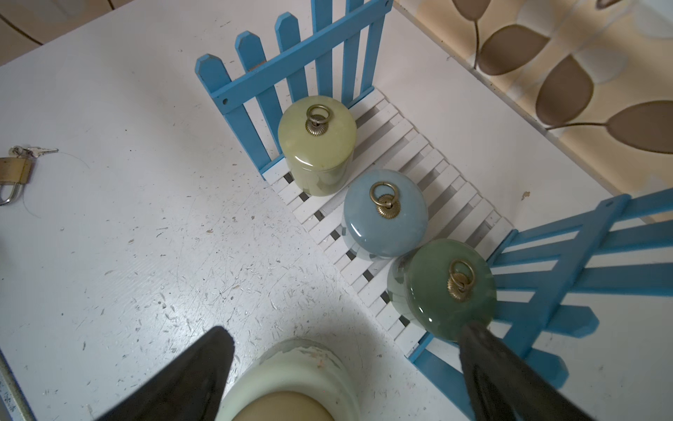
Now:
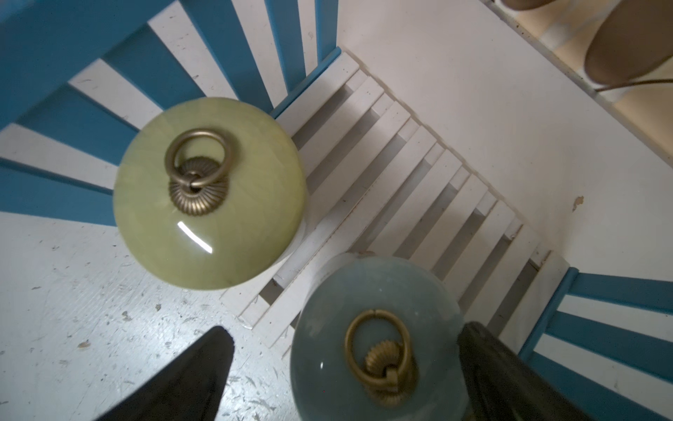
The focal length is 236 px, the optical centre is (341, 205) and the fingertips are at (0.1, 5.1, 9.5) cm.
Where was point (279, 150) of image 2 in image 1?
[348, 119]
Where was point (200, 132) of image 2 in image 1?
[319, 106]
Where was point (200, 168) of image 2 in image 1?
[318, 118]
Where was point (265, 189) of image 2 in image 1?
[342, 131]
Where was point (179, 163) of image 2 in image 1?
[311, 114]
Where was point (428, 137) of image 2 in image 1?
[423, 140]
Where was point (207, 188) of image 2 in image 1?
[321, 125]
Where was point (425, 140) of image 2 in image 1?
[421, 142]
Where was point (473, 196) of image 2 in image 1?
[449, 177]
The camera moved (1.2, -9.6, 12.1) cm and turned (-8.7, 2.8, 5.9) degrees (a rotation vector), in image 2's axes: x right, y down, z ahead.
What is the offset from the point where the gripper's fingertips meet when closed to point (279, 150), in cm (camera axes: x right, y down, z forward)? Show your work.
Match in image 1: (348, 119)
Lens distortion: small, but non-square pixels can throw off triangulation
Depth ≈ 10.1 cm
Right of the camera ≈ -2.7 cm
Down from the camera ≈ -2.2 cm
From the fingertips = (right, down, depth) - fingertips = (-2.7, -2.2, 10.1) - (0.1, 5.1, 9.5) = (-2.8, -7.3, 0.6) cm
Is that point where the fingertips would close? no
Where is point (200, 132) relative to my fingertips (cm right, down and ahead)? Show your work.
Match in image 1: (319, 106)
Lens distortion: small
Corrected for the turn = (319, 106) rotated by (8.7, -2.8, -5.9) degrees = (292, 64)
Disparity in x = 292 - 200 = 92 px
Pixels from centre = 292 - 341 = -49 px
Depth = (focal length × move right - pixels from centre × move ahead) / disparity = (236 × 1.2 - (-49) × 12.1) / 92 = (283.2 - (-592.9)) / 92 = 876.1 / 92 = 9.5 cm
Right of the camera = (x - centre x) × depth / focal length = (200 - 341) × 9.5 / 236 = -5.7 cm
Down from the camera = (y - centre y) × depth / focal length = (132 - 205) × 9.5 / 236 = -2.9 cm
From the fingertips = (right, down, depth) - fingertips = (-5.7, -2.9, 9.5) - (0.1, 5.1, 9.5) = (-5.8, -8.0, 0.0) cm
Is that point where the fingertips would close? no
